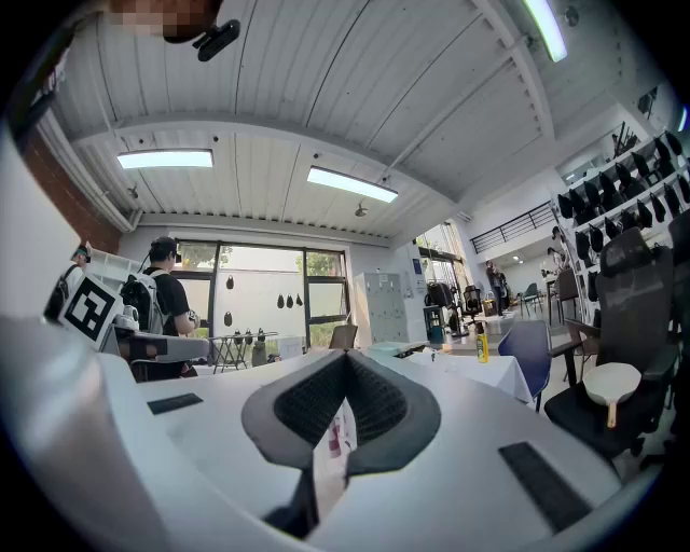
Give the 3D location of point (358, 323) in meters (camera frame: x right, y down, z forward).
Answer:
(0.214, 1.004, 3.083)

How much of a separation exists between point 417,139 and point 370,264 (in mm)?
2649

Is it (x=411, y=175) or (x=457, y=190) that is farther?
(x=457, y=190)

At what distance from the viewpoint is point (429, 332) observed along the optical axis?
3645mm

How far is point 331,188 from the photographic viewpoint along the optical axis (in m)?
2.298

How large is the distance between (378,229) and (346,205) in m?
1.200

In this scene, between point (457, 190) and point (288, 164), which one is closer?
point (288, 164)

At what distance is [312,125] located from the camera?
4.403ft

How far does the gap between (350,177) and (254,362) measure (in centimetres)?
302.2

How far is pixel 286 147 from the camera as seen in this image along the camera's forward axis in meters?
1.544

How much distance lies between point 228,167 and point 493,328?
555.0cm

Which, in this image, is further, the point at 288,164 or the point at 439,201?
the point at 439,201

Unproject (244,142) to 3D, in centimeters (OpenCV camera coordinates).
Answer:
(-114.5, -143.6, 135.5)

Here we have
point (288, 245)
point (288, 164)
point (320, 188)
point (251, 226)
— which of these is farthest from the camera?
point (288, 245)

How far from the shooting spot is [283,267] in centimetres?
318.7

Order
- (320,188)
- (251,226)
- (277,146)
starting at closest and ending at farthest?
(277,146) → (320,188) → (251,226)

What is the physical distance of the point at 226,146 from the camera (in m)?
1.323

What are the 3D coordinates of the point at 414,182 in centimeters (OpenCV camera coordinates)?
(93.6, -125.0, 203.1)

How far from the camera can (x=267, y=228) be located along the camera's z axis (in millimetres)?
2821

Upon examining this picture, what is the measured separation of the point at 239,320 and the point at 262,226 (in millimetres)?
1765

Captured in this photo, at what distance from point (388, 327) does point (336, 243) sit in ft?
6.694

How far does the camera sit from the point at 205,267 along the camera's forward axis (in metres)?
2.540

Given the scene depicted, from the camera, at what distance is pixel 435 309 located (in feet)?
13.084
